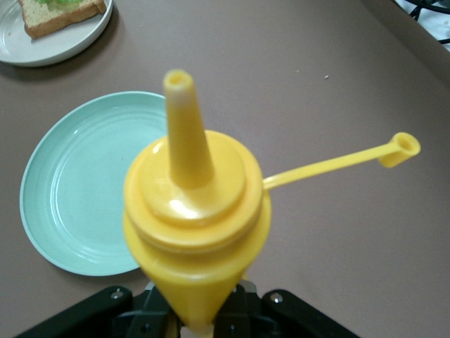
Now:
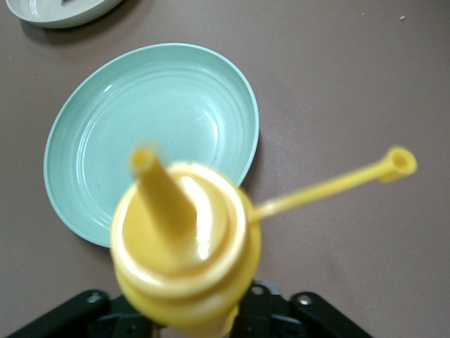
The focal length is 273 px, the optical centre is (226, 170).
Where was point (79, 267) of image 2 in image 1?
[53, 292]
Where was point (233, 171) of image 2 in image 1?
hidden
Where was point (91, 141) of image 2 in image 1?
[63, 176]
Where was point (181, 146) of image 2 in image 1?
hidden
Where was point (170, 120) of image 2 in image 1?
hidden
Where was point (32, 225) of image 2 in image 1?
[6, 255]
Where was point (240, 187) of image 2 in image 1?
hidden
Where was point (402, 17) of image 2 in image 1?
[326, 76]
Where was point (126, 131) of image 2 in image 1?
[96, 167]
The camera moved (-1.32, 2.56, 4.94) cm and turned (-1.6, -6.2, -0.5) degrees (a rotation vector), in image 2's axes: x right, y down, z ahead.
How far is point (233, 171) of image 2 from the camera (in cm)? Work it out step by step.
Match in image 1: hidden, so can't triangulate
Estimated depth ≈ 21.9 cm
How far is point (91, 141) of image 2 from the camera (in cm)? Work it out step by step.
Match in image 1: (63, 176)
Lens distortion: small
Corrected for the turn = (63, 176) rotated by (1.6, 6.2, 0.5) degrees = (101, 167)
Parallax in y = 167 - 141 = 26 px
Pixels from centre = 167 - 170 = -3 px
Depth = (focal length · move down - pixels from centre · move ahead) / parallax = (273 · 2.56 - (-3) · 4.94) / 26 = (698.88 - (-14.82)) / 26 = 713.7 / 26 = 27.5 cm
